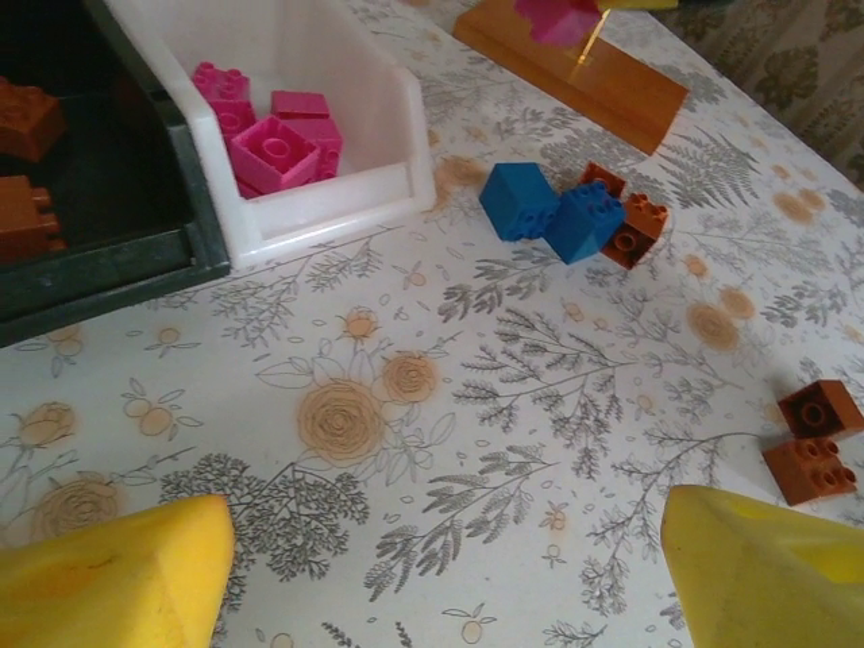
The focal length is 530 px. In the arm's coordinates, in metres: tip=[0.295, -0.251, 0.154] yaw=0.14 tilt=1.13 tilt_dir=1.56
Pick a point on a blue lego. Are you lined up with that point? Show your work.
Blue lego: pixel (520, 203)
Going straight down, the gripper lands at: (343, 628)
Offset right in the picture ~ 0.081 m
Offset up in the picture ~ 0.227 m
Picture right, in the arm's axes = (cos(yaw), sin(yaw)) = (cos(0.14), sin(0.14)) = (0.990, 0.140)
Picture up, in the arm's axes = (-sin(yaw), cos(yaw)) = (-0.140, 0.990)
Move = offset right * picture right + offset up * picture up = 0.081 * (0.990, 0.140) + 0.227 * (-0.140, 0.990) = (0.048, 0.236) m
Goal = tip + move = (0.295, -0.251) + (0.048, 0.236) = (0.343, -0.015) m
Distance to move = sqrt(0.048**2 + 0.236**2) = 0.241 m
Lined up (within 0.02 m)? 0.241 >= 0.02, so no
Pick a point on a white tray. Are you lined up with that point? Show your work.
White tray: pixel (311, 46)
Going straight down, the gripper lands at: (343, 628)
Offset right in the picture ~ -0.059 m
Offset up in the picture ~ 0.305 m
Picture right, in the arm's axes = (cos(yaw), sin(yaw)) = (cos(0.14), sin(0.14)) = (0.990, 0.140)
Picture up, in the arm's axes = (-sin(yaw), cos(yaw)) = (-0.140, 0.990)
Move = offset right * picture right + offset up * picture up = -0.059 * (0.990, 0.140) + 0.305 * (-0.140, 0.990) = (-0.101, 0.294) m
Goal = tip + move = (0.295, -0.251) + (-0.101, 0.294) = (0.194, 0.043) m
Distance to move = sqrt((-0.101)**2 + 0.294**2) = 0.311 m
Lined up (within 0.02 m)? 0.311 >= 0.02, so no
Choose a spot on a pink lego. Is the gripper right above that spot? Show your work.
Pink lego: pixel (274, 158)
Going straight down, the gripper lands at: (343, 628)
Offset right in the picture ~ -0.061 m
Offset up in the picture ~ 0.194 m
Picture right, in the arm's axes = (cos(yaw), sin(yaw)) = (cos(0.14), sin(0.14)) = (0.990, 0.140)
Picture up, in the arm's axes = (-sin(yaw), cos(yaw)) = (-0.140, 0.990)
Move = offset right * picture right + offset up * picture up = -0.061 * (0.990, 0.140) + 0.194 * (-0.140, 0.990) = (-0.088, 0.184) m
Goal = tip + move = (0.295, -0.251) + (-0.088, 0.184) = (0.207, -0.067) m
Distance to move = sqrt((-0.088)**2 + 0.184**2) = 0.204 m
Lined up (within 0.02 m)? 0.204 >= 0.02, so no
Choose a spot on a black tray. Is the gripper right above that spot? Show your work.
Black tray: pixel (124, 181)
Going straight down, the gripper lands at: (343, 628)
Offset right in the picture ~ -0.139 m
Offset up in the picture ~ 0.201 m
Picture right, in the arm's axes = (cos(yaw), sin(yaw)) = (cos(0.14), sin(0.14)) = (0.990, 0.140)
Picture up, in the arm's axes = (-sin(yaw), cos(yaw)) = (-0.140, 0.990)
Move = offset right * picture right + offset up * picture up = -0.139 * (0.990, 0.140) + 0.201 * (-0.140, 0.990) = (-0.166, 0.180) m
Goal = tip + move = (0.295, -0.251) + (-0.166, 0.180) = (0.129, -0.071) m
Distance to move = sqrt((-0.166)**2 + 0.180**2) = 0.245 m
Lined up (within 0.02 m)? 0.245 >= 0.02, so no
